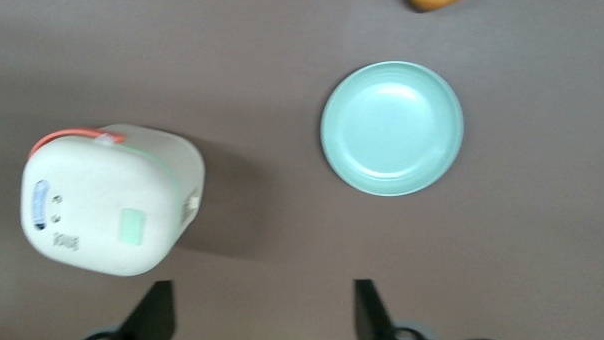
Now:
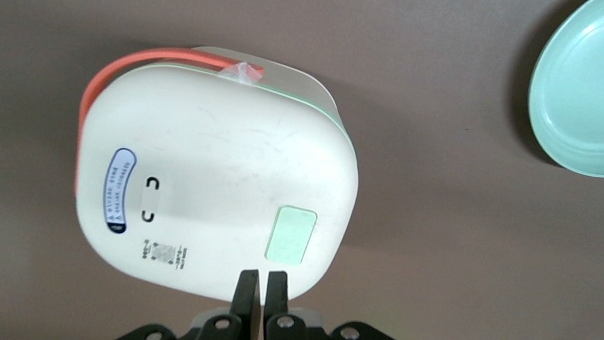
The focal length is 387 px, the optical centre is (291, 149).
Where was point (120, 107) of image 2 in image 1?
[40, 159]
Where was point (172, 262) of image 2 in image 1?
[71, 246]
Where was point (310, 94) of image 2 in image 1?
[156, 148]
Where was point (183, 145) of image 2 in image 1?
[70, 177]
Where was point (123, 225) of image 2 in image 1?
[43, 224]
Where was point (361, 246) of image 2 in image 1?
[242, 258]
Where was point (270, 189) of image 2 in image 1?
[116, 200]
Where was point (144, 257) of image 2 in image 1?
[56, 244]
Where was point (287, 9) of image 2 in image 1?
[170, 98]
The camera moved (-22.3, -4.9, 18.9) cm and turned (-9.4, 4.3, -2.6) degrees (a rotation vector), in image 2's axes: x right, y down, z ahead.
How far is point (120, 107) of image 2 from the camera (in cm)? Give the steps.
In image 1: (40, 159)
Lens distortion: small
Corrected for the turn = (40, 159) rotated by (9.4, -4.3, 2.6) degrees = (-6, 81)
Shift in x = -6 − 120 = -126 px
Pixels from centre = -6 − 291 = -297 px
Depth = (focal length × move right − pixels from centre × move ahead) / shift = (387 × (-22.3) − (-297) × 18.9) / (-126) = (-8630.1 − (-5613.3)) / (-126) = -3016.8 / (-126) = 23.9 cm
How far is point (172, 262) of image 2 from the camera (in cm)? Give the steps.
In image 1: (71, 246)
Lens distortion: small
Corrected for the turn = (71, 246) rotated by (9.4, -4.3, 2.6) degrees = (34, 173)
Shift in x = 34 − 172 = -138 px
Pixels from centre = 34 − 291 = -257 px
Depth = (focal length × move right − pixels from centre × move ahead) / shift = (387 × (-22.3) − (-257) × 18.9) / (-138) = (-8630.1 − (-4857.3)) / (-138) = -3772.8 / (-138) = 27.3 cm
